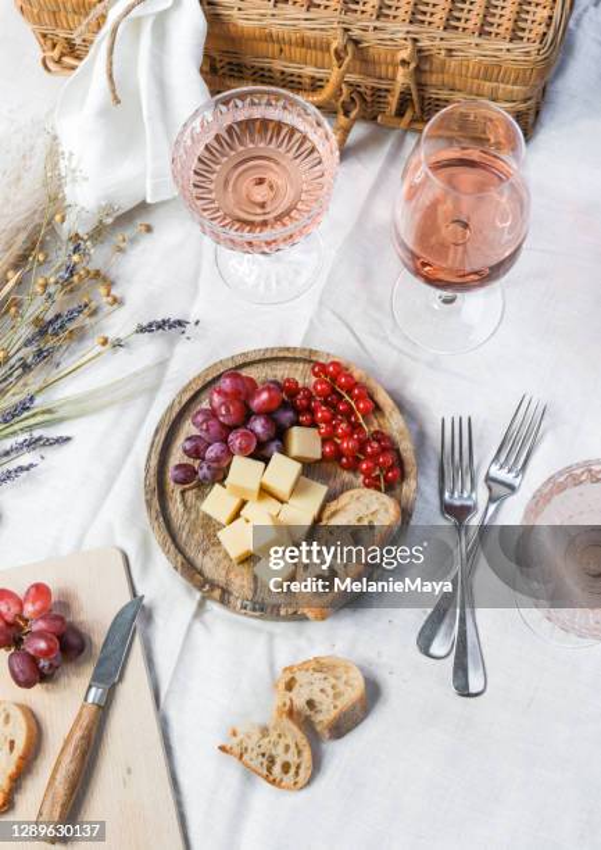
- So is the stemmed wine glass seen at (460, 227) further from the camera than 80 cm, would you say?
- yes
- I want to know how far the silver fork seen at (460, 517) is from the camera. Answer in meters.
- 1.025 m
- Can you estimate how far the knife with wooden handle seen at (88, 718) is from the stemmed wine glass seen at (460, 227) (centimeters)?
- 40.9 cm
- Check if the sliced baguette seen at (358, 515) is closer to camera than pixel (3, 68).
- yes
